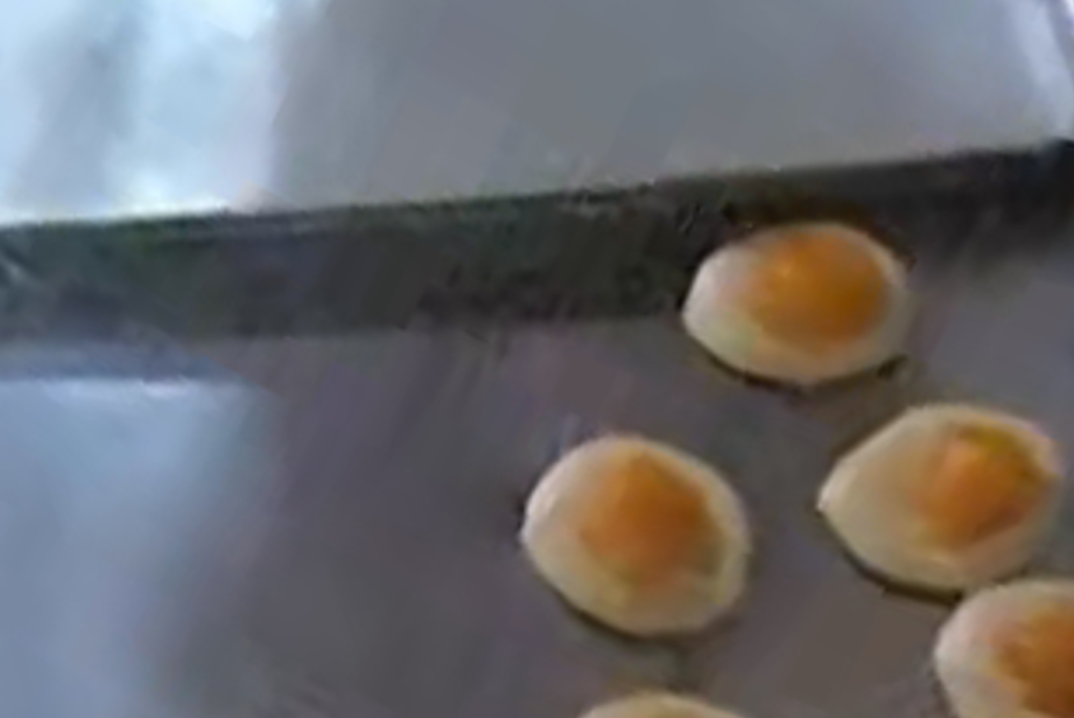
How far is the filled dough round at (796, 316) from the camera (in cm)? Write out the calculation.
Edges: (682, 306), (913, 306)
Actual size: about 8.1 cm
Size in pixels = 913 - 682 = 231 px
Focal length: about 2150 px
Depth = focal length * actual size / size in pixels = 2150 * 8.1 / 231 = 75.4 cm
